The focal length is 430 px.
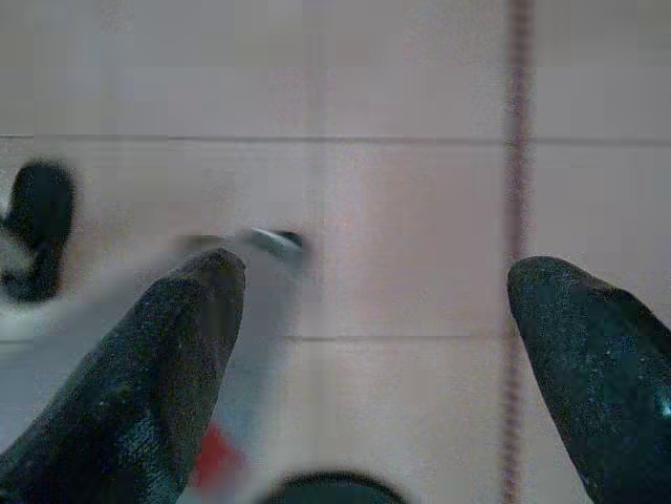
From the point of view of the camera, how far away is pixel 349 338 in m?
0.63

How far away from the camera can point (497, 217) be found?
640mm

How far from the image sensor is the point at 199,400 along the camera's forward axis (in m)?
0.07

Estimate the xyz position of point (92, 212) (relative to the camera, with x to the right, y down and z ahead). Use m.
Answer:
(-0.341, -0.048, 0.593)

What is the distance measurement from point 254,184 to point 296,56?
190mm

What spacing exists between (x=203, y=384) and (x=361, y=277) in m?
0.56

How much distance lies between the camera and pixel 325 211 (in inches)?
24.15

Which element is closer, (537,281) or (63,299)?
(537,281)

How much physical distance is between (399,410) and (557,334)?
0.62 m

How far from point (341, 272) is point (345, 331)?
3.47 inches

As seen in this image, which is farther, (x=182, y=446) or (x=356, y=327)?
(x=356, y=327)

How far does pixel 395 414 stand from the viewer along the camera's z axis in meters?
0.65

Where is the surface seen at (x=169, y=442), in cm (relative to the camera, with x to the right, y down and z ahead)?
(-2.4, 2.9, 6.2)

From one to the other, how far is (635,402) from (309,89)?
1.968 feet

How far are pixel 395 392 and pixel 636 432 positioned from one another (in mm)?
623

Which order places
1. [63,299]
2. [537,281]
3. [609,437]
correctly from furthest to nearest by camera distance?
[63,299] > [537,281] > [609,437]

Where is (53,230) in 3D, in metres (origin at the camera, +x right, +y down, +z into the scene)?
(-0.390, -0.023, 0.585)

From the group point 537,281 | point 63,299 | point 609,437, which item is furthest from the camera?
point 63,299

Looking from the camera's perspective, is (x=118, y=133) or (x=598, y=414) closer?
(x=598, y=414)

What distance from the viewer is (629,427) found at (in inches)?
2.45

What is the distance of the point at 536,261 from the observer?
0.09 metres

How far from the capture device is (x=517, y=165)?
63.9cm

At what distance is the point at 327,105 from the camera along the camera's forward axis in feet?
1.99
